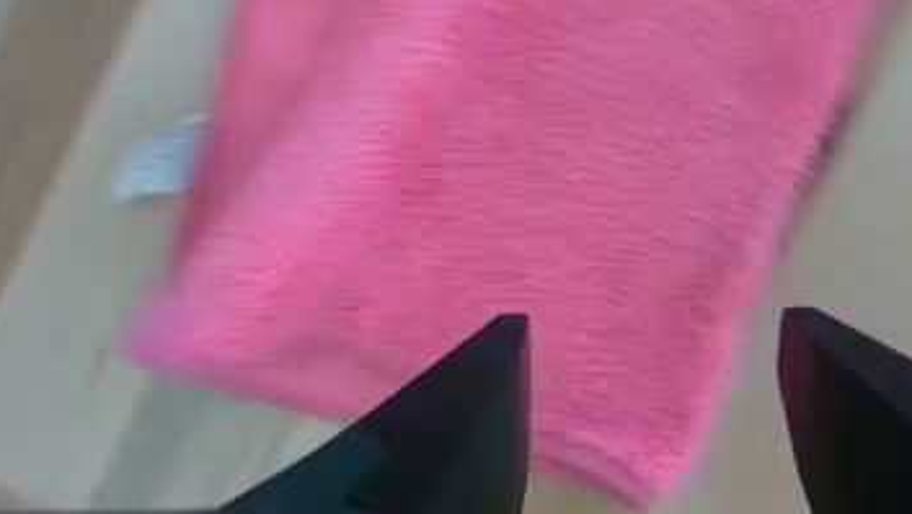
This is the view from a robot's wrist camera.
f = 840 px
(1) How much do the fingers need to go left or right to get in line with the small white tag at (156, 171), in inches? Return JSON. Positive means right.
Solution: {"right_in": -4.6}
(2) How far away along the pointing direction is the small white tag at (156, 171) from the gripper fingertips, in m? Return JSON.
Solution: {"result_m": 0.105}
